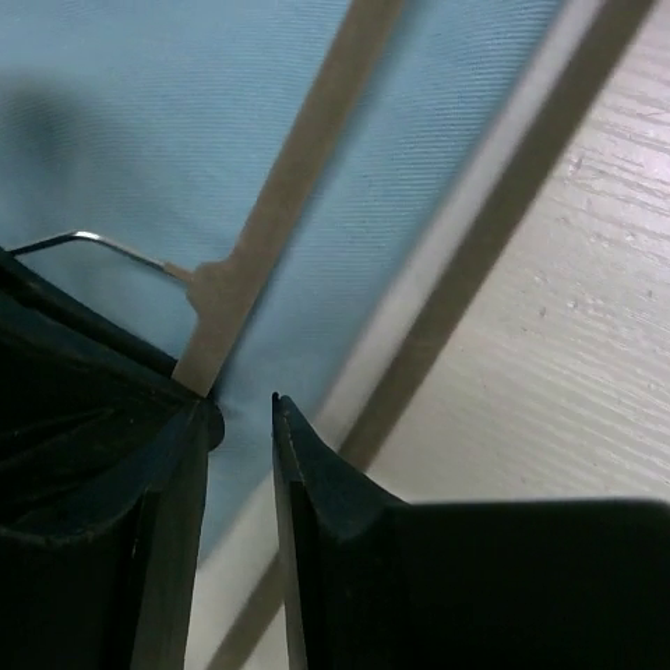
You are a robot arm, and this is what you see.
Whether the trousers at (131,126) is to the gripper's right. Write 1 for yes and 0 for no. 0
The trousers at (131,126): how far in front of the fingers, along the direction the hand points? The trousers at (131,126): 0.09 metres.
